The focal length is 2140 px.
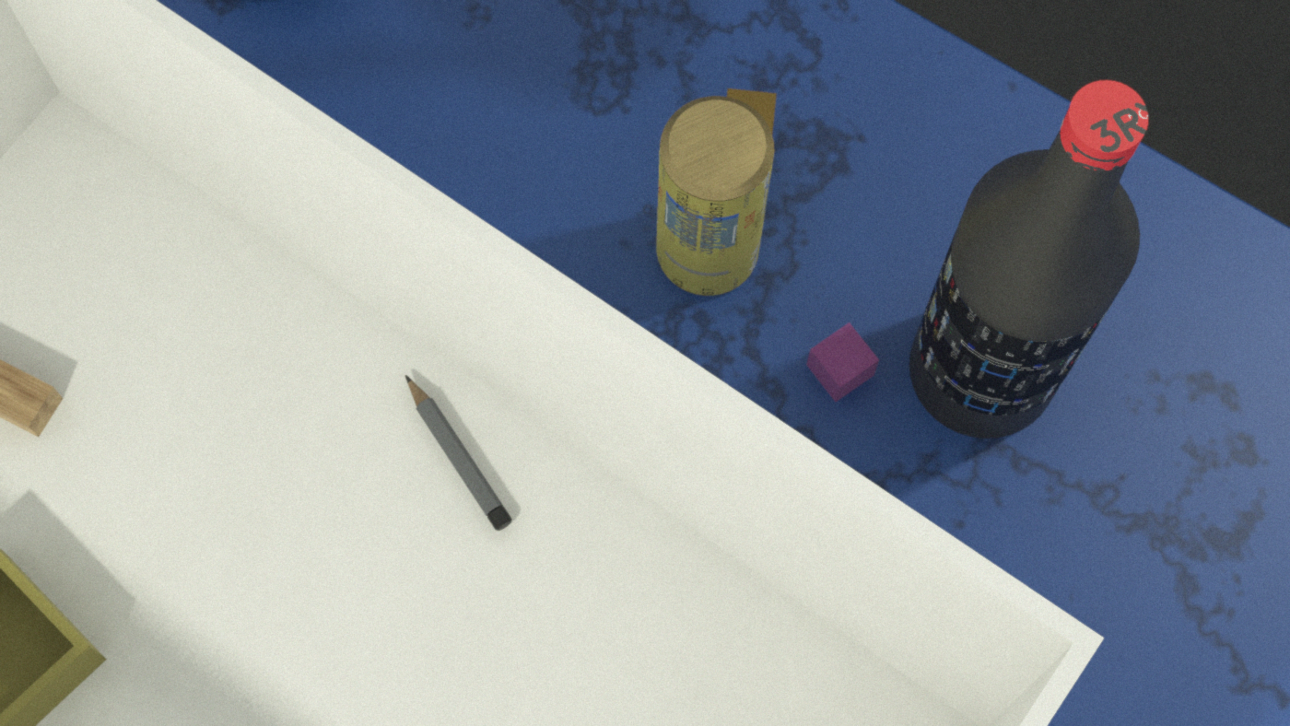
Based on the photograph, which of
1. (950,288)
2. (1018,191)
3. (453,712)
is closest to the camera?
(1018,191)

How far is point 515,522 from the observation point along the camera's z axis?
3.486 ft

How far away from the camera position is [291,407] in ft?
3.545

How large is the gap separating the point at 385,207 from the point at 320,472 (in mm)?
197

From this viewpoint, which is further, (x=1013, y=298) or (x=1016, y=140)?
(x=1016, y=140)

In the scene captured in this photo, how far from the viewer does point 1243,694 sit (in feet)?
3.415

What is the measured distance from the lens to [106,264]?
1.104m

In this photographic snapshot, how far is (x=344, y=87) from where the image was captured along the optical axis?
1141mm

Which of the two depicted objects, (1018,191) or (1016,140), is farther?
(1016,140)

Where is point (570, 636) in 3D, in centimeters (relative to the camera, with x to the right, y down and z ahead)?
(-3.6, 13.4, 104.5)

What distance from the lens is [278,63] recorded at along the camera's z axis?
114.5 centimetres

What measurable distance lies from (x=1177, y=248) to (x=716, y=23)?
0.272 m

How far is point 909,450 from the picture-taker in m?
1.079

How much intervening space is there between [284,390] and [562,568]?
0.556 ft

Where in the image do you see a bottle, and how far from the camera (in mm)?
[1031,271], 890 mm

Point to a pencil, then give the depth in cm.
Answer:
(460, 458), 106.3 cm

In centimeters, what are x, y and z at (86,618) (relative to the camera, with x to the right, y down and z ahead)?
(-27.3, 12.5, 104.6)

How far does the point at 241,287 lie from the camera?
1.101 meters

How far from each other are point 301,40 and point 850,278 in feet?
1.055
